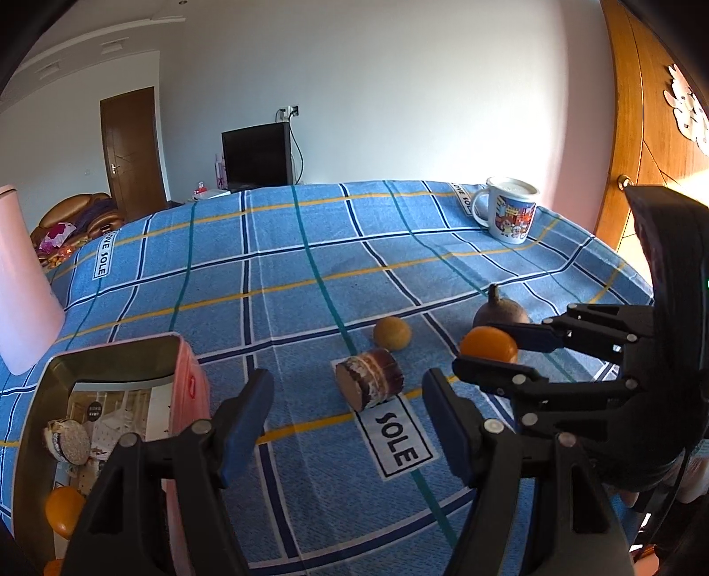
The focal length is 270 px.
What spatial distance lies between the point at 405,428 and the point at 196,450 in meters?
0.124

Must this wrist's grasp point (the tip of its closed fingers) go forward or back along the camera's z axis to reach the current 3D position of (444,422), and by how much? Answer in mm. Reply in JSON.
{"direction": "back", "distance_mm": 44}

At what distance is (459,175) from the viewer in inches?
40.65

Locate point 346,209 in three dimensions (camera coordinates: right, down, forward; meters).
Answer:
(-0.001, -0.138, 0.382)

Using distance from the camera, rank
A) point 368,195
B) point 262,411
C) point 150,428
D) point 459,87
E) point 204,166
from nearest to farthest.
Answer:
point 262,411
point 150,428
point 368,195
point 459,87
point 204,166

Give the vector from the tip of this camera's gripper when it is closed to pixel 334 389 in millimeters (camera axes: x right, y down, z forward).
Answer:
(-8, 23, 44)

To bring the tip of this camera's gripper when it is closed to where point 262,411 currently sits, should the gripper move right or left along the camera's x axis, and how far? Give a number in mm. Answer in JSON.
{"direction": "left", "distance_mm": 33}

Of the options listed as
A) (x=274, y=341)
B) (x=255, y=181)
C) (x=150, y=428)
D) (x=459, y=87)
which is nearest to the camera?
(x=150, y=428)

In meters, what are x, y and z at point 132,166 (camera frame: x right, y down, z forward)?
(-3.099, -1.971, 2.607)

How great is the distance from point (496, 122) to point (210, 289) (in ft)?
3.841

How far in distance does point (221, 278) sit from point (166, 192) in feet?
14.281

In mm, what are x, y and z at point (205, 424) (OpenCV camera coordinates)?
(-46, 40, 74)

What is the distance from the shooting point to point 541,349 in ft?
0.451

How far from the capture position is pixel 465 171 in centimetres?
100.3

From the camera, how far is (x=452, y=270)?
30.1 cm

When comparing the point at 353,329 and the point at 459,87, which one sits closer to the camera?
the point at 353,329

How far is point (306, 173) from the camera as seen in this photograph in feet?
5.113

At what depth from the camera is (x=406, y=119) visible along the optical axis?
3.372ft

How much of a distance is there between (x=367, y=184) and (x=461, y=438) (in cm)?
41.5

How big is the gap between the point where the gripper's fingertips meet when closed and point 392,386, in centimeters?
3.8

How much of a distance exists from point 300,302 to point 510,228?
0.357 metres

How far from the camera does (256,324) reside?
0.222m

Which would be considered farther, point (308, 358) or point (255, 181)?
point (255, 181)

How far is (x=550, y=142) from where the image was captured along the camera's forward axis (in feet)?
2.261

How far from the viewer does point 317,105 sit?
1.250 meters

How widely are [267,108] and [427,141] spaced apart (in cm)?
118.4

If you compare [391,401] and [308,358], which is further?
[308,358]
